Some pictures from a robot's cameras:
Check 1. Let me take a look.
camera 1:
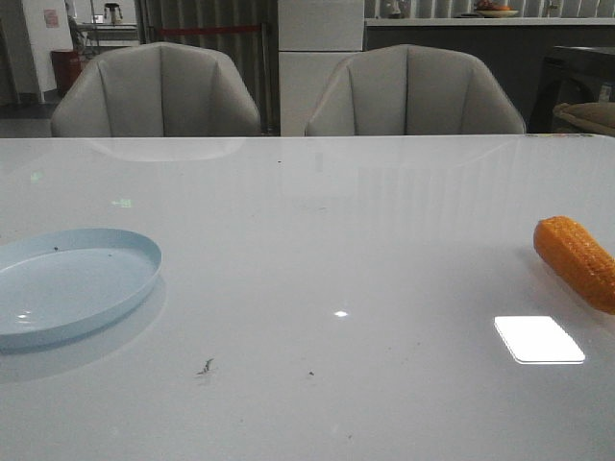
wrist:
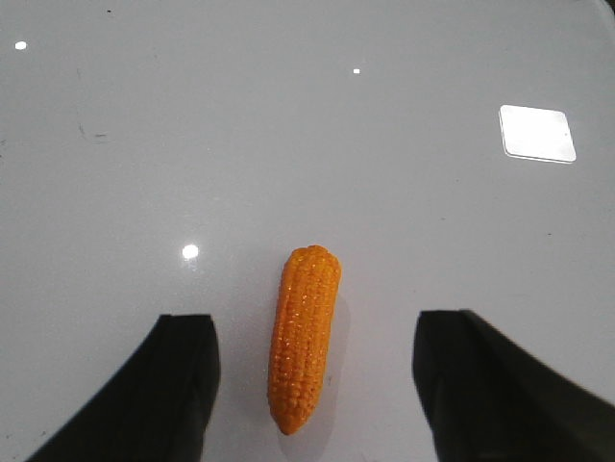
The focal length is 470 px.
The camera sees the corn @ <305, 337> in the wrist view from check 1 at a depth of 13 inches.
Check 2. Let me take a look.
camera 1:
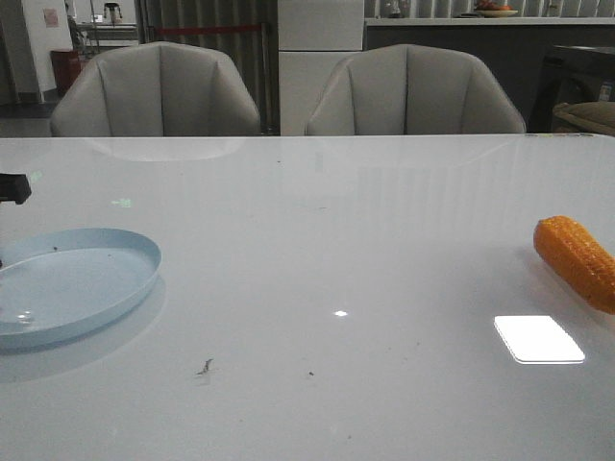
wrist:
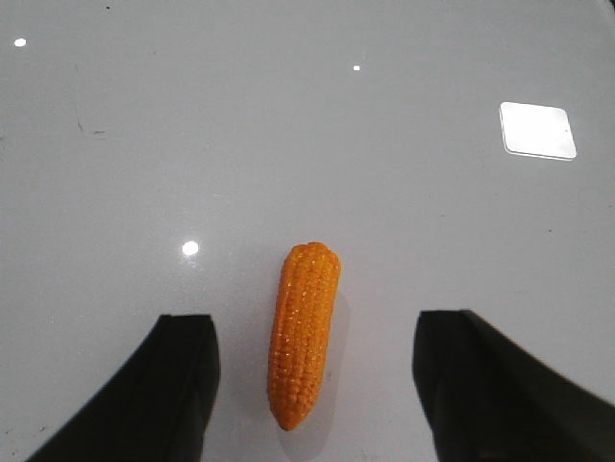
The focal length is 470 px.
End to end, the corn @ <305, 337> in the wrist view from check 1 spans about 5 inches.
